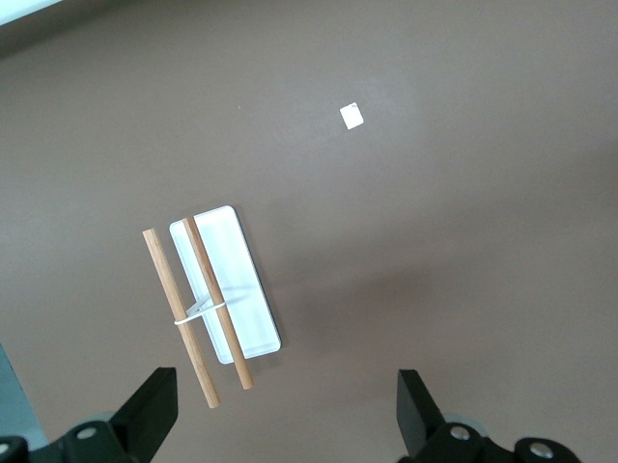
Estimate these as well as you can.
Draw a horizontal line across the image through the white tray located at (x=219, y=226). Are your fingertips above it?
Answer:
No.
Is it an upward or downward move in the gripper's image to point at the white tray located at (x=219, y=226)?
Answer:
Go up.
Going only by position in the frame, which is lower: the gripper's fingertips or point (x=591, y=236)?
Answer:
The gripper's fingertips are lower in the frame.
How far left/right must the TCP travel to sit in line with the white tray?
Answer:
5.1 inches left, roughly.
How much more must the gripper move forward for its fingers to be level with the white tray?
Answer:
15.8 inches ahead.
